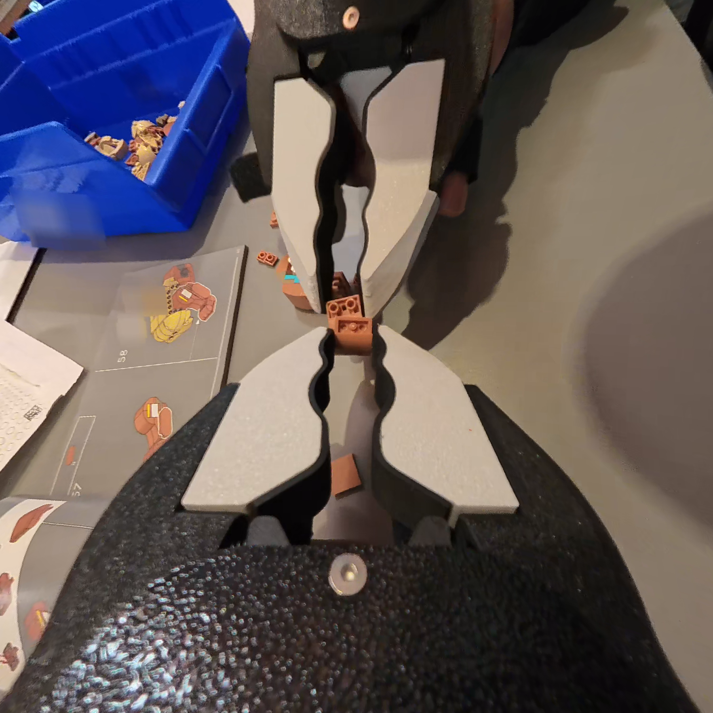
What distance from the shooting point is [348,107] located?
0.14m

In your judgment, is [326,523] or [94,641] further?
[326,523]

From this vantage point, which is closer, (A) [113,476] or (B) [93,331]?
(A) [113,476]

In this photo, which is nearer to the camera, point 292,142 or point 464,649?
point 464,649

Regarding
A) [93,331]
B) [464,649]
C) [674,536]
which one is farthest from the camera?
[93,331]

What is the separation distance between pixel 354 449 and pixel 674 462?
13.3 centimetres

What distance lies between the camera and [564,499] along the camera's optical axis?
0.211 ft

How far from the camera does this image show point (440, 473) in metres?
0.07

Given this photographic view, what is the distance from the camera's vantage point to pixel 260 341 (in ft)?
0.69

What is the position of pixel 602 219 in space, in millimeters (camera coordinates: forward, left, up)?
(172, -131, 73)

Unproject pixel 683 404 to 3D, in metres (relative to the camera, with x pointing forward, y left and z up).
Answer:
(0.133, -0.134, -0.020)

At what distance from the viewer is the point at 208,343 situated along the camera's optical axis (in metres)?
0.22

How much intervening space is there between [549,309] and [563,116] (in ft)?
0.45

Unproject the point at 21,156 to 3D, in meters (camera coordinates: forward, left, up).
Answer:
(0.214, 0.228, 0.136)

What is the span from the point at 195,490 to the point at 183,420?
15.9 centimetres

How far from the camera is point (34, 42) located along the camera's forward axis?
1.114 ft

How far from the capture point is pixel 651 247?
159 mm

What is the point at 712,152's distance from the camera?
0.17m

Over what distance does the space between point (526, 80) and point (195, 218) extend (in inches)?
10.91

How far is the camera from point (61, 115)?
1.302 feet

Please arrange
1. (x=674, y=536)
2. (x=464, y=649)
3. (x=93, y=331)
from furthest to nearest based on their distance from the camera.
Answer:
(x=93, y=331), (x=674, y=536), (x=464, y=649)

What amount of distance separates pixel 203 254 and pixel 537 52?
0.29 meters

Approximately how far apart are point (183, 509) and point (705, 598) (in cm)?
17.1
